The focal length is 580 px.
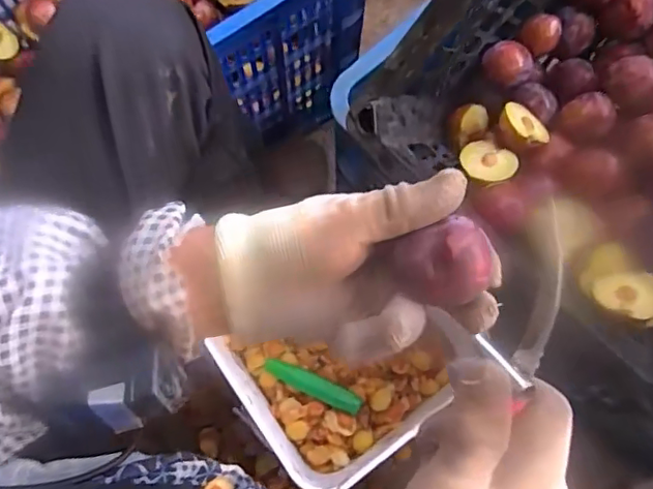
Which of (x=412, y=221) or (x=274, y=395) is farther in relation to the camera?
(x=274, y=395)

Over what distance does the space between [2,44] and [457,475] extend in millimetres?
823

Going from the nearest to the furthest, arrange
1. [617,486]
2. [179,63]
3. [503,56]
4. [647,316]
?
[179,63]
[647,316]
[503,56]
[617,486]

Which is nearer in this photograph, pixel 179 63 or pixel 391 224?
pixel 391 224

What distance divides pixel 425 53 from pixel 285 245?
0.883ft

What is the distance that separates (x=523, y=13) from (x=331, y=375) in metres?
0.421

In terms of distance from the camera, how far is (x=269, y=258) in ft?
0.940

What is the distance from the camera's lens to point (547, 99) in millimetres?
583

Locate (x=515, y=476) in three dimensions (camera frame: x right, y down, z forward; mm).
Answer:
(77, 94, 240)

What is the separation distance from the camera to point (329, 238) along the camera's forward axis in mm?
280

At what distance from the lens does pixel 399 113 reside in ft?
1.696

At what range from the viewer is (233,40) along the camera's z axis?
1.865ft

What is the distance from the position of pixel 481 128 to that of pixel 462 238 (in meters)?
0.355

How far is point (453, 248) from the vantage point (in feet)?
0.919

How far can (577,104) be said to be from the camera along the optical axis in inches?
22.32

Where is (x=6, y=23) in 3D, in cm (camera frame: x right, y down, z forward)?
(-44.0, -30.5, 79.1)

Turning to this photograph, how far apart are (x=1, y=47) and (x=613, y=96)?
769mm

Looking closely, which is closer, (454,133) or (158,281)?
(158,281)

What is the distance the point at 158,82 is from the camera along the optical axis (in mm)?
378

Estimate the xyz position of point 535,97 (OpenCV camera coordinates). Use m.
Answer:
(0.212, -0.149, 0.582)

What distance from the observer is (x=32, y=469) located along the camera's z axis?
1.169ft

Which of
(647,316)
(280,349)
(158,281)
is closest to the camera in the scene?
(158,281)

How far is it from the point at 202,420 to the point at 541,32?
19.74 inches
